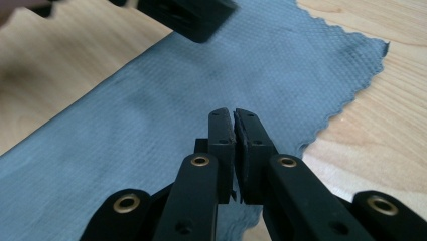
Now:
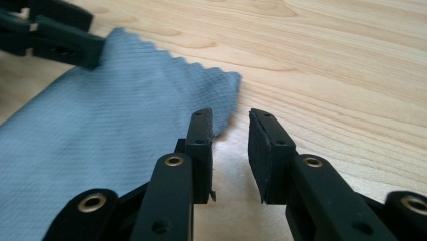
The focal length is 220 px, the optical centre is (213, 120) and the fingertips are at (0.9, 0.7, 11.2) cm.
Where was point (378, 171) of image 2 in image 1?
out of view
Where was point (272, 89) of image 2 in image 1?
[401, 59]
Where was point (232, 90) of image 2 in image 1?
[378, 55]
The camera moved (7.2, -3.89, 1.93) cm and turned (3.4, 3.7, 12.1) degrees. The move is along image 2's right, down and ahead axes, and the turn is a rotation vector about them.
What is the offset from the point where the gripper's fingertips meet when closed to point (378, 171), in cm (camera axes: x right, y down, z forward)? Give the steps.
Match in image 1: out of view, so can't triangulate
Estimated depth ≈ 11.4 cm
Right of the camera ≈ 8.7 cm
Down from the camera ≈ 2.7 cm
Offset = (right, down, depth) − fingertips = (8.7, 2.7, 11.4) − (0.9, 0.7, 11.2) = (7.8, 2.0, 0.2) cm
Would the fingertips close on that exact spot? no
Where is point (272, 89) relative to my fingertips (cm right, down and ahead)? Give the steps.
Match in image 1: (401, 59)
Lens distortion: small
With the camera's turn undone = (401, 59) rotated by (-3.4, -3.7, -12.1) degrees = (360, 41)
Parallax in x = 360 − 272 = 88 px
Pixels from centre = 360 − 213 = 147 px
Depth = (focal length × move right − pixels from centre × move ahead) / parallax = (220 × 7.2 − 147 × 1.93) / 88 = (1584 − 283.71) / 88 = 1300.29 / 88 = 14.8 cm
Right of the camera = (x − centre x) × depth / focal length = (272 − 213) × 14.8 / 220 = 4.0 cm
Down from the camera = (y − centre y) × depth / focal length = (89 − 120) × 14.8 / 220 = -2.1 cm
Offset = (right, down, depth) − fingertips = (4.0, -2.1, 14.8) − (0.9, 0.7, 11.2) = (3.1, -2.8, 3.6) cm
Would the fingertips close on that exact spot? no
